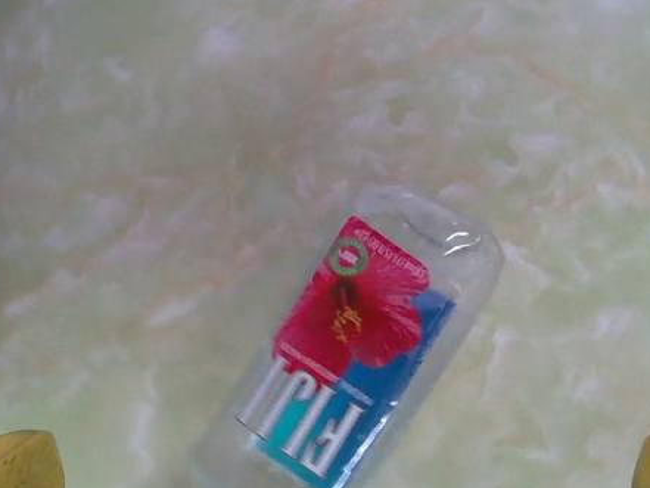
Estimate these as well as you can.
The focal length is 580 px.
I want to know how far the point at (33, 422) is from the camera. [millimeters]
246 millimeters
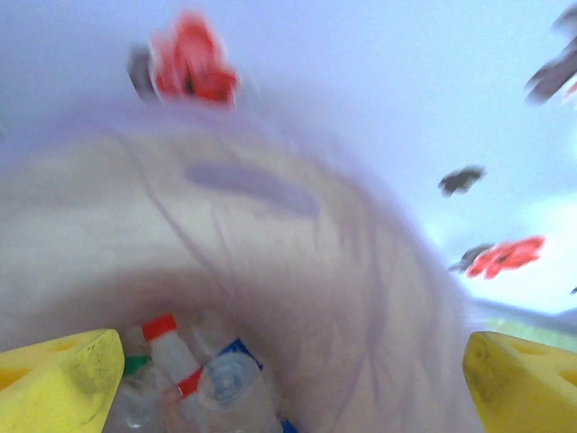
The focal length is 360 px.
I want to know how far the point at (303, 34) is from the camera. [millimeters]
242 millimeters
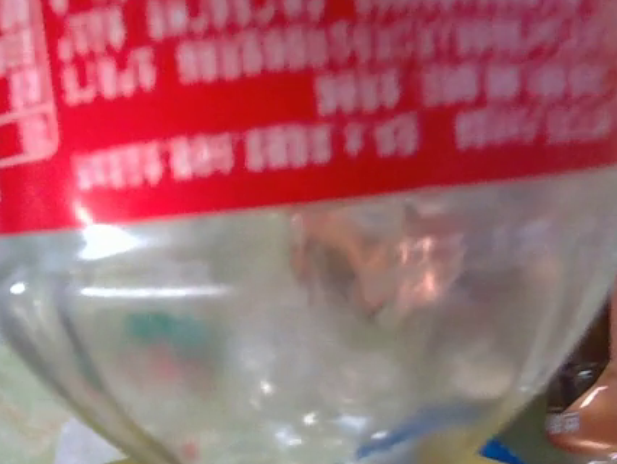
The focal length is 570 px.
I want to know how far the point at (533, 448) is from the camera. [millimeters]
203 millimeters
